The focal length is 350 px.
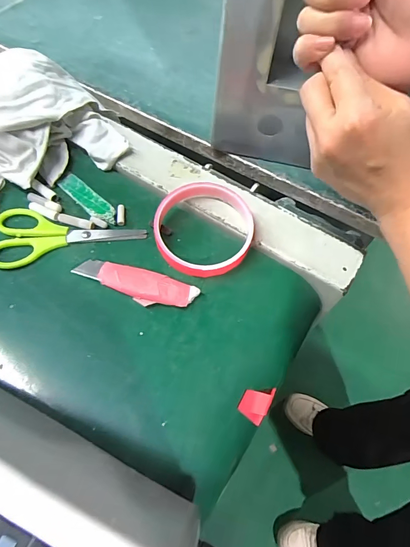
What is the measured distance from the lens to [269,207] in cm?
32.6

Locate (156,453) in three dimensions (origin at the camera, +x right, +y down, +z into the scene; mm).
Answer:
(-32, 118, 229)

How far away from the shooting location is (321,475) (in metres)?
0.902

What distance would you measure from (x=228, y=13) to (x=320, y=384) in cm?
93.5

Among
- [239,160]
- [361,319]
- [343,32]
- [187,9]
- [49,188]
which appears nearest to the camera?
[343,32]

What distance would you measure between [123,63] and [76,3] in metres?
0.165

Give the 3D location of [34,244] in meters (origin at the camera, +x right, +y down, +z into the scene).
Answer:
(-0.148, -0.025, 0.301)

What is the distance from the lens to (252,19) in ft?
0.873

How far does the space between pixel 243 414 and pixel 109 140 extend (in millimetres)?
282

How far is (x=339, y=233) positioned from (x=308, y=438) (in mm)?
805

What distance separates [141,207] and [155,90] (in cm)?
18.9

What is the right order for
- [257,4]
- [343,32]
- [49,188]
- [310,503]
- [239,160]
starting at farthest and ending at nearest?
[310,503]
[239,160]
[49,188]
[257,4]
[343,32]

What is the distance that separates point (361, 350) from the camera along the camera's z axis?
1.055 m

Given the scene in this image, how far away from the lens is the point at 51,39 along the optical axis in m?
0.471

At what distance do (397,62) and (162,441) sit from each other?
0.281 metres

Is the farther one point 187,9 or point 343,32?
point 187,9

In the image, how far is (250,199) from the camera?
329 mm

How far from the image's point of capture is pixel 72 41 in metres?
0.470

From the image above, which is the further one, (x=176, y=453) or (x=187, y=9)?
(x=187, y=9)

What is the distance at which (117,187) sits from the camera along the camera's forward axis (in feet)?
1.110

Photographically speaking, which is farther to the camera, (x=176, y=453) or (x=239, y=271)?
(x=239, y=271)

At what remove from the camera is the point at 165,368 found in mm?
255

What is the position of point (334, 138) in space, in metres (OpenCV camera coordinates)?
(0.077, -0.081, 0.208)
